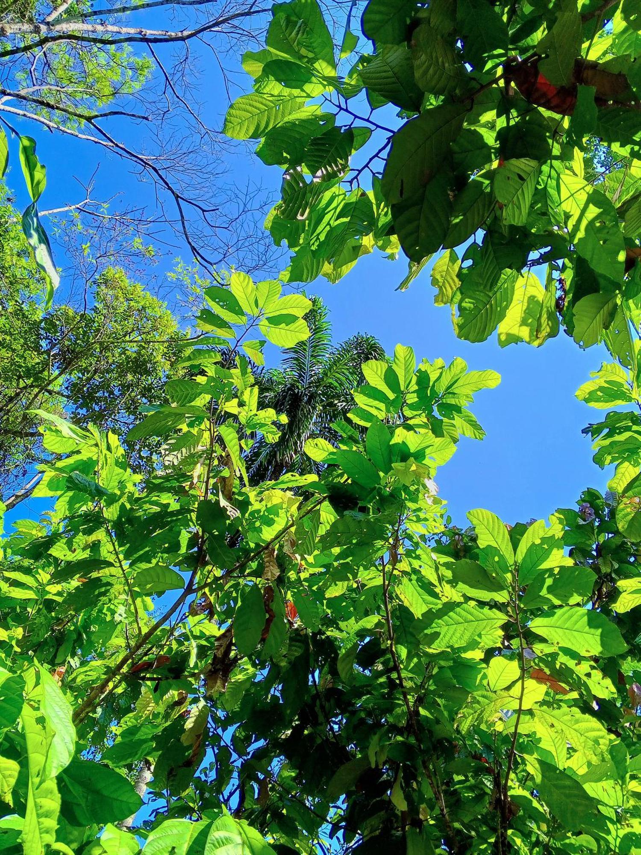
[request] Checking: how far is the green leaf seen at (x=56, y=724) from my camera right now?
[reply] approximately 1135 millimeters
